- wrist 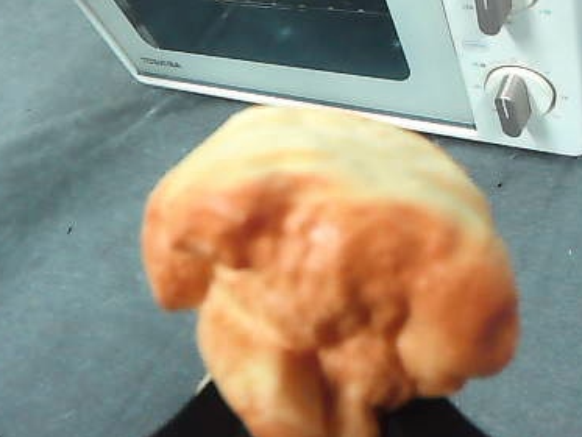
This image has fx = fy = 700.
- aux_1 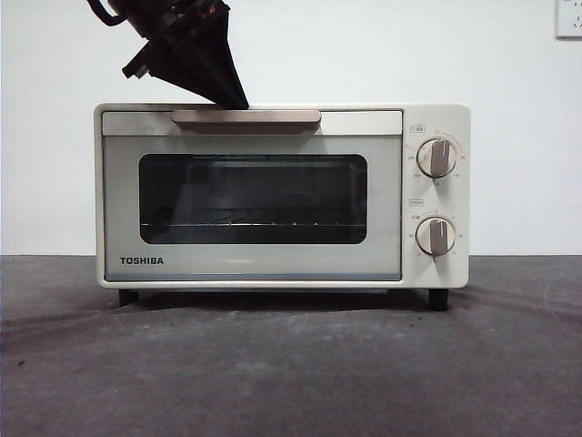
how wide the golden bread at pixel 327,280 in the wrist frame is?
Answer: The physical width of the golden bread at pixel 327,280 in the wrist frame comes out to 4.3 centimetres.
